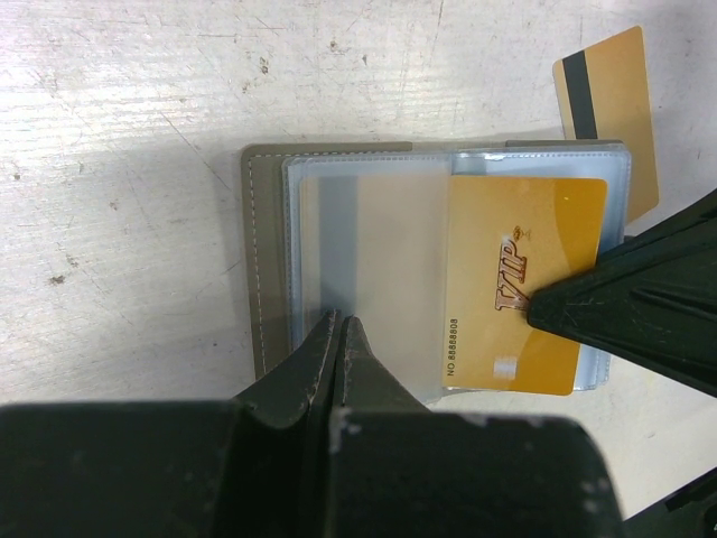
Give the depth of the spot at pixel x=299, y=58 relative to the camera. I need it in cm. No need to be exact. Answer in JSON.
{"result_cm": 14}
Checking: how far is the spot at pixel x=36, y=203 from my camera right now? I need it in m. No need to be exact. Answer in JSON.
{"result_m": 0.12}
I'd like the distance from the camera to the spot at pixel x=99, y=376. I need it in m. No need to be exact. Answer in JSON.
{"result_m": 0.13}
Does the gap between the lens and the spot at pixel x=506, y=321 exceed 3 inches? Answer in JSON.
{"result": true}
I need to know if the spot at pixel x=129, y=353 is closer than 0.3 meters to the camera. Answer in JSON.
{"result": true}
